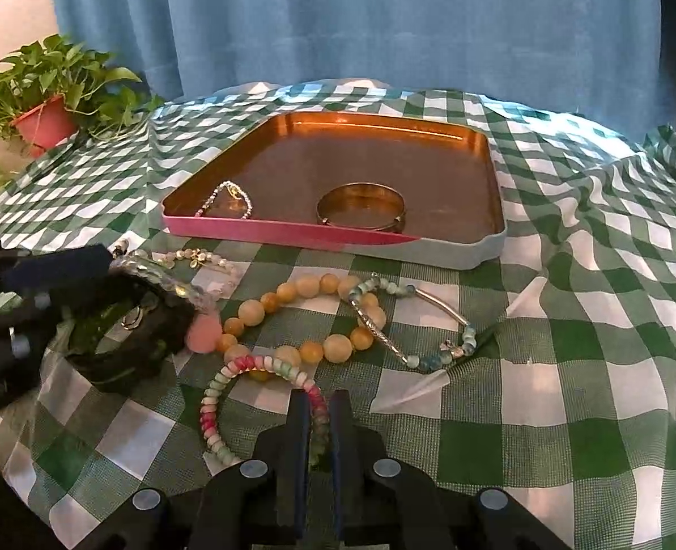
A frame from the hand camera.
| depth separation the spot at pixel (586, 324) to the spot at pixel (516, 210) (centimeters) | 9.3 |
| the spot at pixel (301, 153) depth value (centimeters) | 34.6 |
| straight-line distance the spot at pixel (205, 375) to the spot at pixel (352, 506) (centimeters) | 10.2 |
| est. distance the spot at pixel (516, 210) to the spot at pixel (301, 153) (centimeters) | 21.7 |
